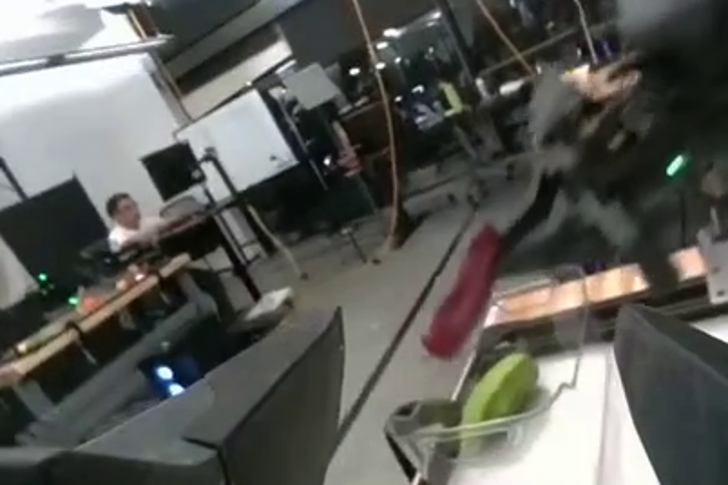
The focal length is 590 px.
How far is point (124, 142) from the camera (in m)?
4.752
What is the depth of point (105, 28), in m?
4.692
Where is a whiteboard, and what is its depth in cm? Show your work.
Pixel: (236, 129)
Edges: (216, 109), (257, 181)
Apparent size = sqrt((257 - 216)^2 + (181 - 109)^2) = 83 px
Actual size: about 65.7 cm
Distance from the camera = focal length * actual size / apparent size = 590 * 65.7 / 83 = 467.0 cm
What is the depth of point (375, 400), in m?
2.653
